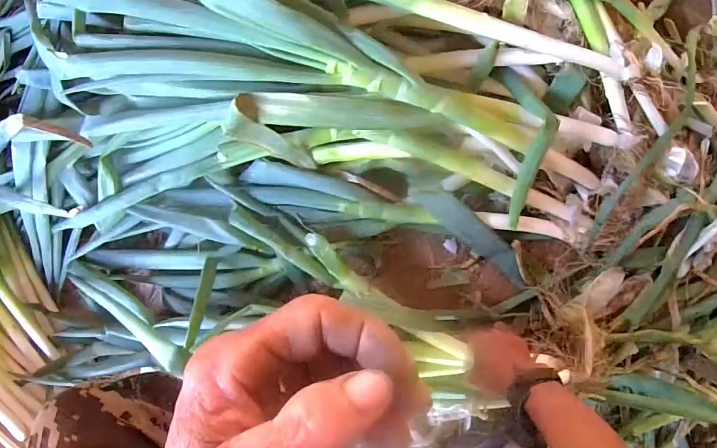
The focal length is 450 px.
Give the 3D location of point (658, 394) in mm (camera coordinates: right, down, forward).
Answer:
(487, 259, 576)

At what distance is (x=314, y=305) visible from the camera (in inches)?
6.33

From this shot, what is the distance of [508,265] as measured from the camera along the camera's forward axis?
2.128 ft

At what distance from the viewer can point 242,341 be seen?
0.154 meters

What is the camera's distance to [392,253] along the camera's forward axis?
667 millimetres

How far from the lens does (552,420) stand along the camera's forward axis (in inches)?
15.63

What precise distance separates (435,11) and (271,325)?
42.4 cm

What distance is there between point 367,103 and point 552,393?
14.44 inches

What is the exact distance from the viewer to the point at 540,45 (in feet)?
1.560

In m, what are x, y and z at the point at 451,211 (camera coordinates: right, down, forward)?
(0.124, -0.019, 0.602)

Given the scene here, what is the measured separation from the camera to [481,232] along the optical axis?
0.618 meters

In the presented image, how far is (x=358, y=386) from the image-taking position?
145 millimetres

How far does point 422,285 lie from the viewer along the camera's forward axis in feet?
2.119

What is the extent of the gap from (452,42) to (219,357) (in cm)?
53.6

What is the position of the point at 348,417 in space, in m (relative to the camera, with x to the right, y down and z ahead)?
(-0.004, 0.063, 0.139)
